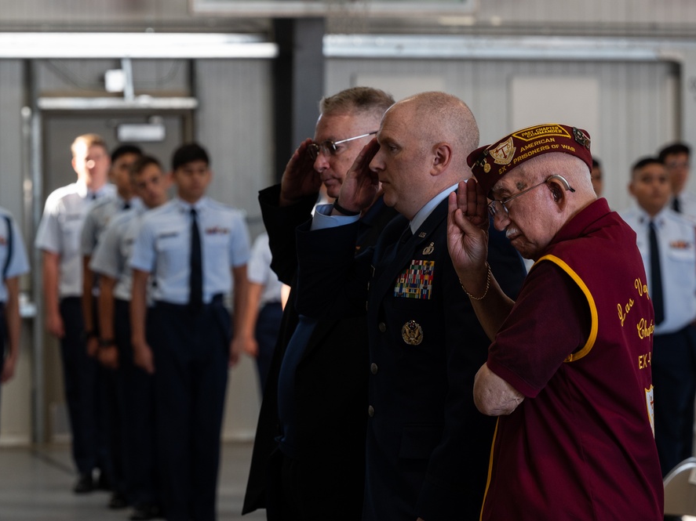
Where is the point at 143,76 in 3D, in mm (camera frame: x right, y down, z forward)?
(-1695, -1532, 15437)

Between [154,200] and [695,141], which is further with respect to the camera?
[695,141]

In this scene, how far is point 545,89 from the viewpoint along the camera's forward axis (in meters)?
16.1

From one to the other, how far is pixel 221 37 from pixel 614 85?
3.51 m

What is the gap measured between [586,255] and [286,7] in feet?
33.3

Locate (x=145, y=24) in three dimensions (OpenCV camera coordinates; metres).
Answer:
(-1.69, -1.97, 15.52)

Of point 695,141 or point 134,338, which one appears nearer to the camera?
point 134,338

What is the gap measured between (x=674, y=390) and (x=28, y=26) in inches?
281

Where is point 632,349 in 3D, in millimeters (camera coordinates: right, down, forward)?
(478, 149, 3121)

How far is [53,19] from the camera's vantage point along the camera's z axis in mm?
15334

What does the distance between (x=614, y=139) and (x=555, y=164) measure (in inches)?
517

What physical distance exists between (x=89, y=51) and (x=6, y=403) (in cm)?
295

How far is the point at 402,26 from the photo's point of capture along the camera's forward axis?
16.0 metres

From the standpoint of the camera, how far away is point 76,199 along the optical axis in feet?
44.1

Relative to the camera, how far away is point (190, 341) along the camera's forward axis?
9670mm

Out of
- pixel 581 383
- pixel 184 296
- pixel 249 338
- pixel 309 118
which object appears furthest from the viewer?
pixel 309 118

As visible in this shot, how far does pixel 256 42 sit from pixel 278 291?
3.08 meters

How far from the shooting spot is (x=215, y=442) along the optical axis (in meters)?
9.69

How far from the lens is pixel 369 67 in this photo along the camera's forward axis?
1579 cm

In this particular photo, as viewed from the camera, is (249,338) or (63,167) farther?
(63,167)

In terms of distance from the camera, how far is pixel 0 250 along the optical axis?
32.6ft

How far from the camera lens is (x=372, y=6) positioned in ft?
43.7

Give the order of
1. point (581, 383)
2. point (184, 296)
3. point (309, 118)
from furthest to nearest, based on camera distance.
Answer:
point (309, 118) → point (184, 296) → point (581, 383)
